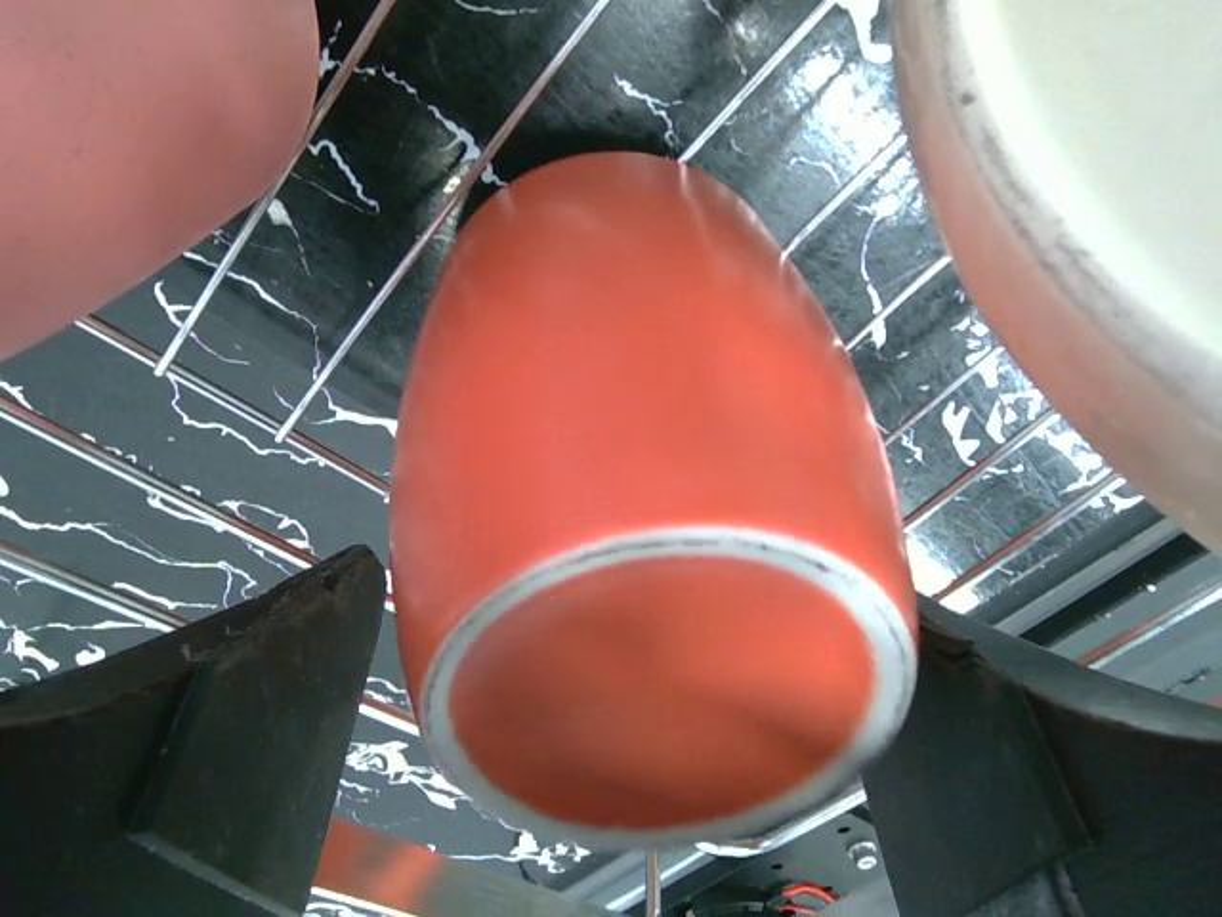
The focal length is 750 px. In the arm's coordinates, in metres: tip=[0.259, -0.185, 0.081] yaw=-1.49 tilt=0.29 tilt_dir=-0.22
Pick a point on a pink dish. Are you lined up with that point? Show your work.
Pink dish: at (134, 153)
Where the gripper would land: (604, 562)
Offset right in the image ~ -0.057 m
Offset up in the image ~ 0.081 m
Image right, in the arm's axes = (cos(yaw), sin(yaw)) = (cos(-1.49), sin(-1.49)) = (0.081, -0.997)
Image up, in the arm's axes = (-sin(yaw), cos(yaw)) = (0.997, 0.081)
Move = offset right * image right + offset up * image up = -0.057 * (0.081, -0.997) + 0.081 * (0.997, 0.081) = (0.076, 0.063) m
Goal = tip + move = (0.259, -0.185) + (0.076, 0.063) = (0.335, -0.122) m
Length of the move = sqrt(0.076**2 + 0.063**2) = 0.099 m
Lined up (within 0.02 m)? 0.099 >= 0.02, so no
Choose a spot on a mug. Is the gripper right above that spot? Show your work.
Mug: at (640, 537)
Where the gripper would land: (604, 562)
Offset right in the image ~ -0.002 m
Offset up in the image ~ 0.053 m
Image right, in the arm's axes = (cos(yaw), sin(yaw)) = (cos(-1.49), sin(-1.49)) = (0.081, -0.997)
Image up, in the arm's axes = (-sin(yaw), cos(yaw)) = (0.997, 0.081)
Move = offset right * image right + offset up * image up = -0.002 * (0.081, -0.997) + 0.053 * (0.997, 0.081) = (0.053, 0.006) m
Goal = tip + move = (0.259, -0.185) + (0.053, 0.006) = (0.312, -0.179) m
Length of the move = sqrt(0.053**2 + 0.006**2) = 0.053 m
Lined up (within 0.02 m)? 0.053 >= 0.02, so no
